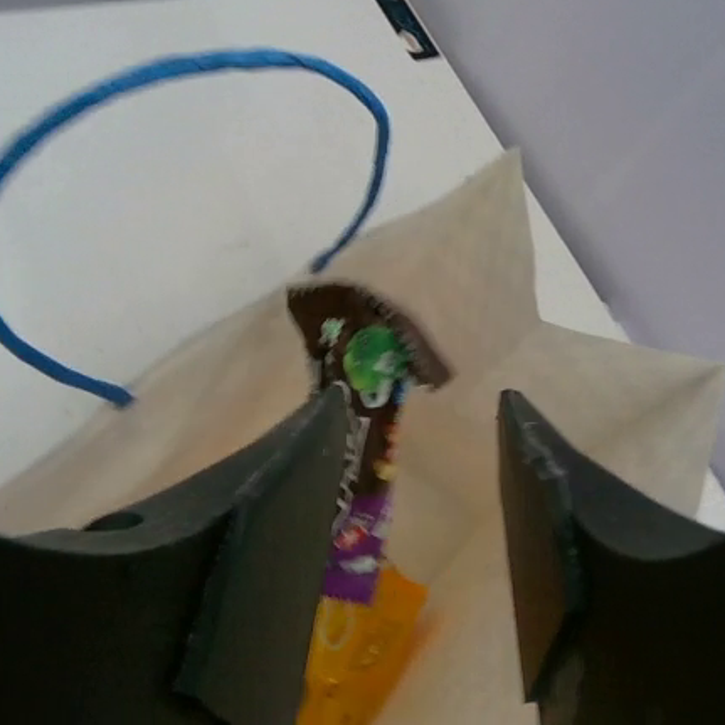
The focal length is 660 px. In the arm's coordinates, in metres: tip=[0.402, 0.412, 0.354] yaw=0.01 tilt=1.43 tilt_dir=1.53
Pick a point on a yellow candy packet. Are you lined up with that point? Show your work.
Yellow candy packet: pixel (364, 641)
Spot straight below the gripper: (257, 603)
Gap right in the picture ≈ 0.055 m
Gap up in the picture ≈ -0.026 m
Picture right, in the arm's axes = (cos(yaw), sin(yaw)) = (cos(0.01), sin(0.01)) = (1.000, 0.010)
Picture up, in the arm's axes = (-sin(yaw), cos(yaw)) = (-0.010, 1.000)
Move = gap right · picture right + gap up · picture up = 0.055 · (1.000, 0.010) + (-0.026) · (-0.010, 1.000) = (0.055, -0.025) m
Target = tip + move = (0.402, 0.412) + (0.055, -0.025) = (0.457, 0.387) m
Distance to move = √(0.055² + (-0.025)²) = 0.060 m
Lined up (within 0.02 m)? 0.060 ≥ 0.02, so no
